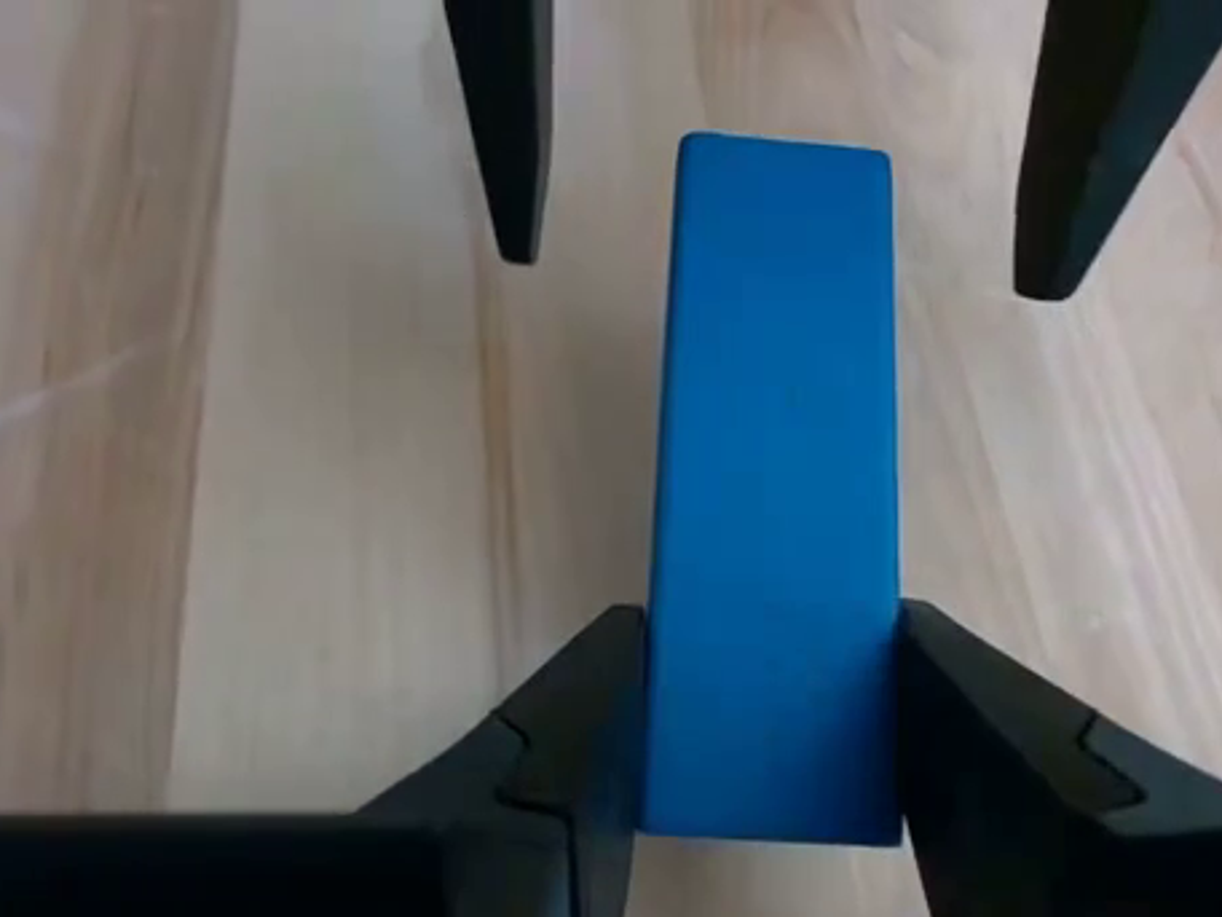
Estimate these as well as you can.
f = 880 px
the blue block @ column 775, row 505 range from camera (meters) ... 0.103
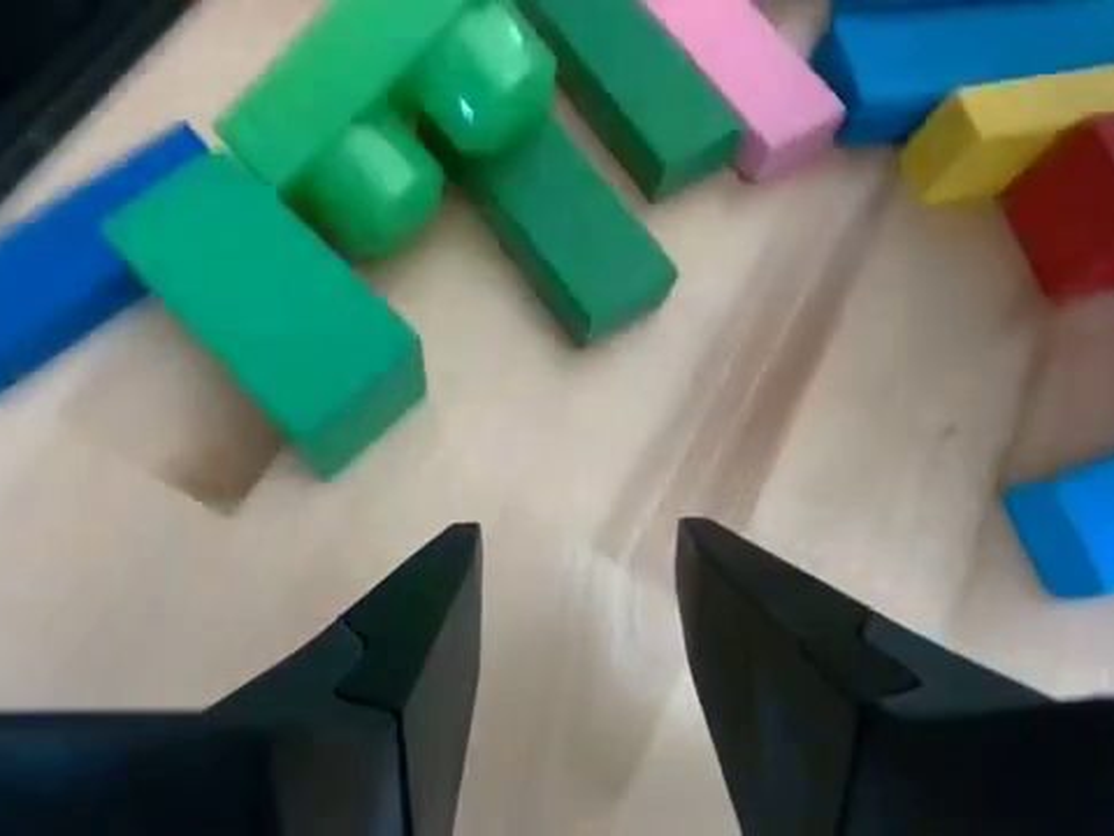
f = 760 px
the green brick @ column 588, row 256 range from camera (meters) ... 0.166
